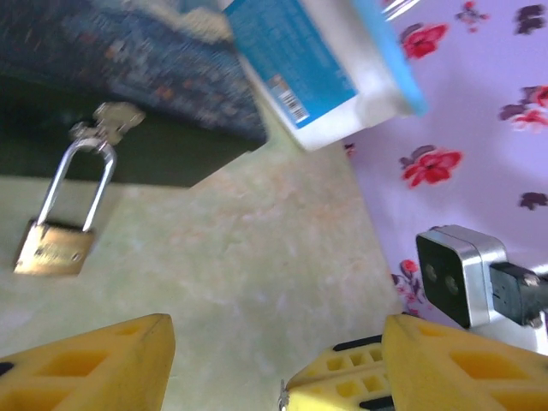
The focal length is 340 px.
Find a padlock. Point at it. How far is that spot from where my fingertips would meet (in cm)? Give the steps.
Where the fingertips would meet: at (277, 310), depth ~ 9.5 cm
Padlock: at (54, 248), depth ~ 16.6 cm
Ahead = object depth - fingertip depth = 16.6 - 9.5 = 7.1 cm
Right of the fingertips ~ -11.0 cm
Down from the fingertips ~ -0.8 cm
Straight-line distance = sqrt(ahead**2 + right**2 + down**2) = sqrt(7.1**2 + (-11.0)**2 + (-0.8)**2) = 13.1 cm
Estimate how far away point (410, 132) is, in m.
0.71
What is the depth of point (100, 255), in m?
0.20
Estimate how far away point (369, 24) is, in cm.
37.3
